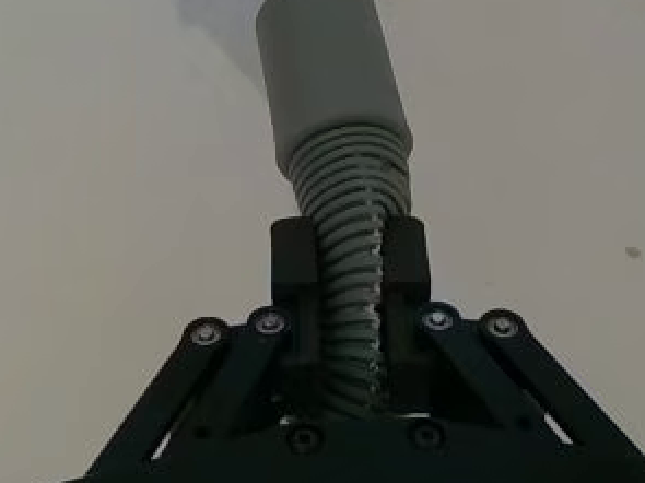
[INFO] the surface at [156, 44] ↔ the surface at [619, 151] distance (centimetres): 20.9
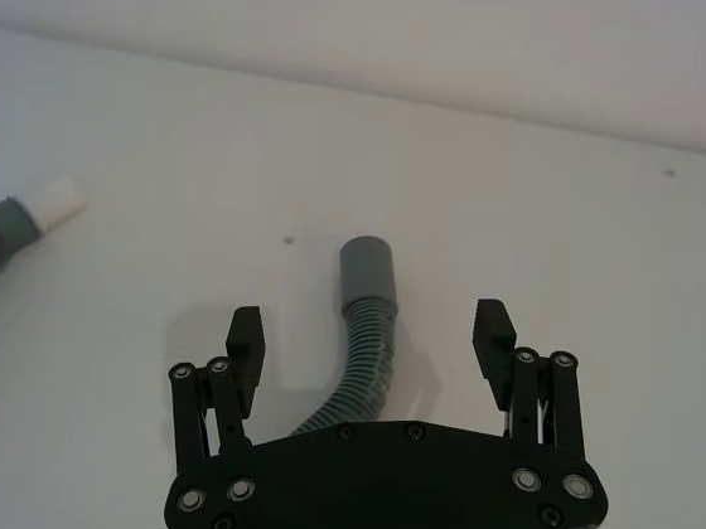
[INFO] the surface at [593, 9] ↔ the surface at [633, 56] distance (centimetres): 4.8
